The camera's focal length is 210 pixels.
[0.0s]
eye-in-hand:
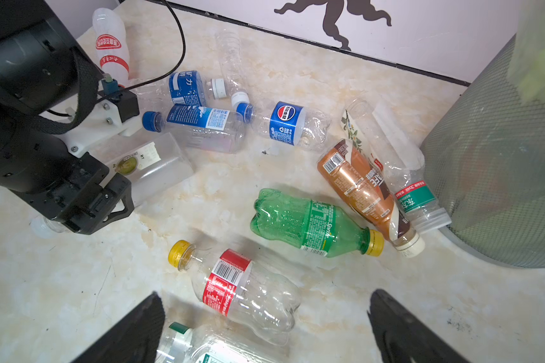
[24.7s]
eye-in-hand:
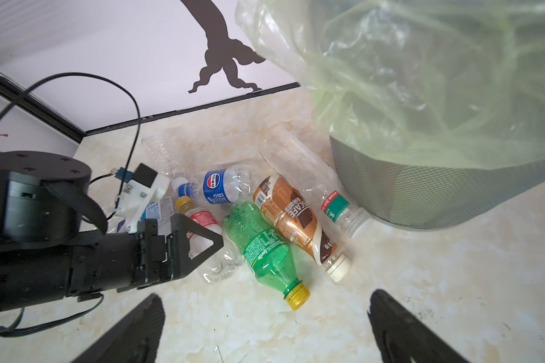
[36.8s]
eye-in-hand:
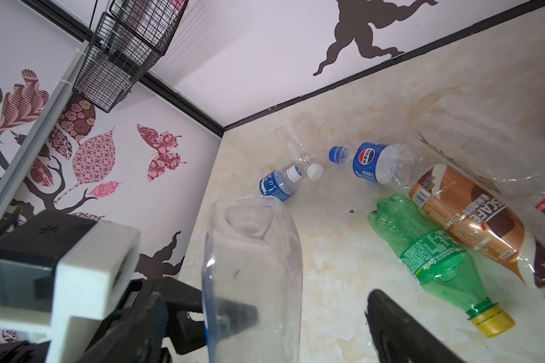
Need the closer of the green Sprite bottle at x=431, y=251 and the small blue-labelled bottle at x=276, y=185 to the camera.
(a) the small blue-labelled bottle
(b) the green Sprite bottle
(b)
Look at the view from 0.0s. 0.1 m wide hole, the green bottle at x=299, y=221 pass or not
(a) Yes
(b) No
(a)
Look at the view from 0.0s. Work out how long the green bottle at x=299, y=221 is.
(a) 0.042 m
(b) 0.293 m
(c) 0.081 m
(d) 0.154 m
(d)
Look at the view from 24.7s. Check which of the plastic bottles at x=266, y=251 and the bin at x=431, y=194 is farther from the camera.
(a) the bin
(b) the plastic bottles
(b)
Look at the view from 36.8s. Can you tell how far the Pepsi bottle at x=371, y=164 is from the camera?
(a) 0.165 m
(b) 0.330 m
(b)
